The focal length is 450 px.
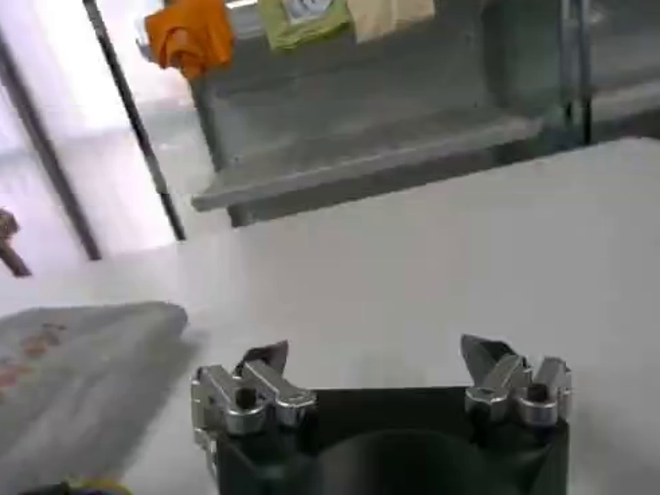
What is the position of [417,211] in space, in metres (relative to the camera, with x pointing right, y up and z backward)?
(0.102, 0.041, -0.512)

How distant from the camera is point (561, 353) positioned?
23.9cm

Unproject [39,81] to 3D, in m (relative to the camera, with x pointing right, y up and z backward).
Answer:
(-1.037, 0.594, -1.686)

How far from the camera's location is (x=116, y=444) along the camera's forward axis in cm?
27.0

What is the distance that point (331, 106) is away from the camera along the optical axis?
143.8 centimetres

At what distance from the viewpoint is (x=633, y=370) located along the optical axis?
214 millimetres

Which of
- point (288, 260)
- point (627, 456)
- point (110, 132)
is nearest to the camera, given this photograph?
point (627, 456)

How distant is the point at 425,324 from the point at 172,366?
0.612 ft

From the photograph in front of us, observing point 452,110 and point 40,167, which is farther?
point 40,167

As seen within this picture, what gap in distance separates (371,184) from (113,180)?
40.34 inches

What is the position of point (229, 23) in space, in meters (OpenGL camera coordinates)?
(-0.226, 0.505, -1.033)

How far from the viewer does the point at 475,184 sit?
0.550 metres

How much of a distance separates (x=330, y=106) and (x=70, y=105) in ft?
3.237

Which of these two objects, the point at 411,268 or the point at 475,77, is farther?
the point at 475,77

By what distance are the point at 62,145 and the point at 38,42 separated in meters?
0.354

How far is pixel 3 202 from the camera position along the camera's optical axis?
6.223 ft

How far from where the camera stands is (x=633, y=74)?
1.332m

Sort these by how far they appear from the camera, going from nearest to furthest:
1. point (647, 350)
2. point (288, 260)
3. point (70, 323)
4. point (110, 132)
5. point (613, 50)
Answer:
point (647, 350) → point (70, 323) → point (288, 260) → point (613, 50) → point (110, 132)

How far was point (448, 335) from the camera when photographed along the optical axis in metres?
0.281

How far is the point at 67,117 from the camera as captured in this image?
172.7 cm

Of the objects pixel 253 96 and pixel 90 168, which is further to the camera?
pixel 90 168

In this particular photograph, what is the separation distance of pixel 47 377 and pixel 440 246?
1.040 ft

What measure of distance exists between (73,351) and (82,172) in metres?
1.703
